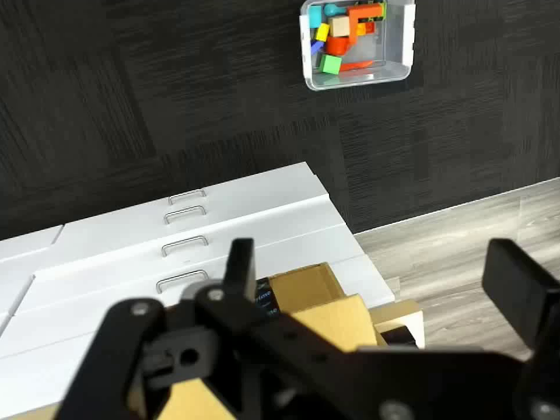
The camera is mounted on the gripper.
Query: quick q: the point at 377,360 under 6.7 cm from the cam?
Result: no
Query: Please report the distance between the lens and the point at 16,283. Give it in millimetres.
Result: approximately 1085 mm
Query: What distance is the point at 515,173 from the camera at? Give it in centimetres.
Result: approximately 170.1 cm
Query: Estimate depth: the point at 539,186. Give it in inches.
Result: approximately 69.1 in
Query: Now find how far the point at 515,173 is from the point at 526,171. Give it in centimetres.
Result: approximately 5.1 cm
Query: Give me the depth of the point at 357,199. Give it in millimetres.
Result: approximately 1623 mm
